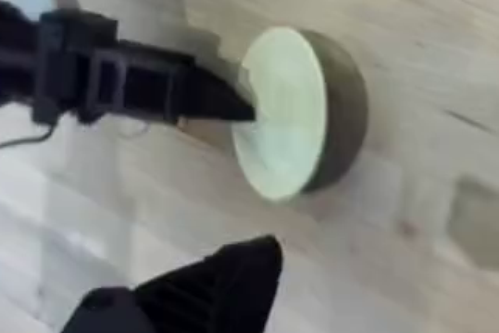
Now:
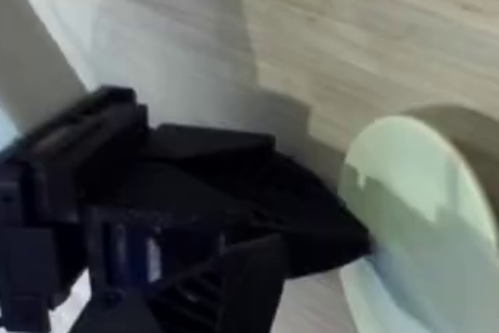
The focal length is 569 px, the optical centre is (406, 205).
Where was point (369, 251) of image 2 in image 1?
[254, 119]
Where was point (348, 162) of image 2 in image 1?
[243, 65]
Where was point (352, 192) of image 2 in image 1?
[244, 84]
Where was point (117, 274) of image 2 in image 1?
[104, 96]
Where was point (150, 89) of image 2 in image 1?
hidden
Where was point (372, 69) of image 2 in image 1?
[260, 12]
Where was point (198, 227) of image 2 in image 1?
[157, 69]
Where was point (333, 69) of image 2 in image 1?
[236, 13]
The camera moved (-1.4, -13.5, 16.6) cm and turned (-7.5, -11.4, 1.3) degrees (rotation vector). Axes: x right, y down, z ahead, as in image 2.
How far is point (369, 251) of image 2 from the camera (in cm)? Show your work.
Match in image 1: (254, 119)
Lens distortion: small
Corrected for the turn = (254, 119) rotated by (7.5, 11.4, -1.3) degrees = (366, 47)
Disparity in y = 47 - 251 = -204 px
Pixels from centre = 47 - 205 = -158 px
Depth = (focal length * move down - pixels from centre * move ahead) / disparity = (569 * (-13.5) - (-158) * 16.6) / (-204) = (-7681.5 - (-2622.8)) / (-204) = -5058.7 / (-204) = 24.8 cm
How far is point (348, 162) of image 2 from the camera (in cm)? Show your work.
Match in image 1: (243, 65)
Lens distortion: small
Corrected for the turn = (243, 65) rotated by (7.5, 11.4, -1.3) degrees = (352, -8)
Disparity in y = -8 - 162 = -170 px
Pixels from centre = -8 - 205 = -213 px
Depth = (focal length * move down - pixels from centre * move ahead) / disparity = (569 * (-13.5) - (-213) * 16.6) / (-170) = (-7681.5 - (-3535.8)) / (-170) = -4145.7 / (-170) = 24.4 cm
